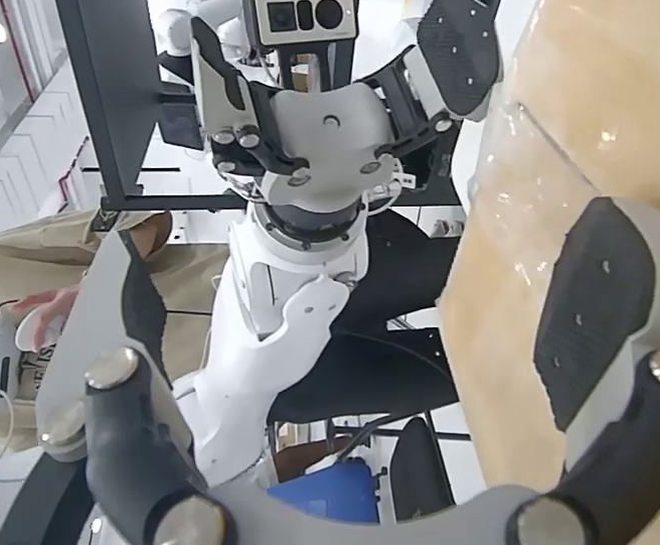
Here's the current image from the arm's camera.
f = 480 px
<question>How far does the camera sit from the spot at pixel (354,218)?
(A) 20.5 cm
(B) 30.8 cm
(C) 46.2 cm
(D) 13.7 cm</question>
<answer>(B) 30.8 cm</answer>
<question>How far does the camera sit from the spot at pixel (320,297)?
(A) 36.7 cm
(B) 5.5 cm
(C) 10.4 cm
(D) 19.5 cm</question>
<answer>(A) 36.7 cm</answer>
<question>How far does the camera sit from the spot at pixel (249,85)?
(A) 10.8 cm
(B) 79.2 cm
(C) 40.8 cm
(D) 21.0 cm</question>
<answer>(D) 21.0 cm</answer>
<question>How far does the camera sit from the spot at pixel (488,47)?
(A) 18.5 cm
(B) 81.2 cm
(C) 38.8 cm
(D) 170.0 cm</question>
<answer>(A) 18.5 cm</answer>
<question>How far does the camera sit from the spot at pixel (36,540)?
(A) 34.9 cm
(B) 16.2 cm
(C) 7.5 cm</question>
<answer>(C) 7.5 cm</answer>
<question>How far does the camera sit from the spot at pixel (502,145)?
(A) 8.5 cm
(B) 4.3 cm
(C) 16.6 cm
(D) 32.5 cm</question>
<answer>(C) 16.6 cm</answer>
